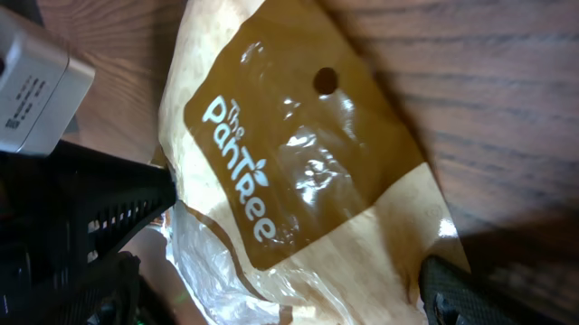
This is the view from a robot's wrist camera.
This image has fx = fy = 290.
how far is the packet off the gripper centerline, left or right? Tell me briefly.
For the packet: 0.9 centimeters right.

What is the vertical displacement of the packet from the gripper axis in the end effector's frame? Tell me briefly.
The packet is 0.6 centimeters up.

